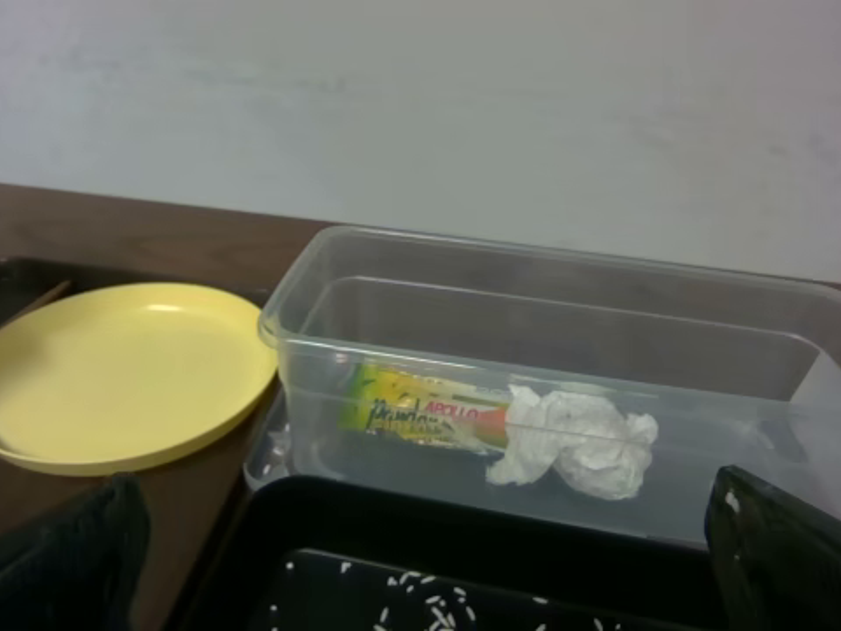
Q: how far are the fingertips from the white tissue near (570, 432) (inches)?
7.0 in
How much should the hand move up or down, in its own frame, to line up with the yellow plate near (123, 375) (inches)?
4.6 in down
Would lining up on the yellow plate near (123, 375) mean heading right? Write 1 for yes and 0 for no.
0
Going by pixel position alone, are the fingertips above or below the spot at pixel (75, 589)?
above
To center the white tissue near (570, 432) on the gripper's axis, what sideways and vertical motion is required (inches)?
2.7 in right, 3.4 in down
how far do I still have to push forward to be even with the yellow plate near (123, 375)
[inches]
9.5 in
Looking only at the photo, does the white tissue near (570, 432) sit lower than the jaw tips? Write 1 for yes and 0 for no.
0
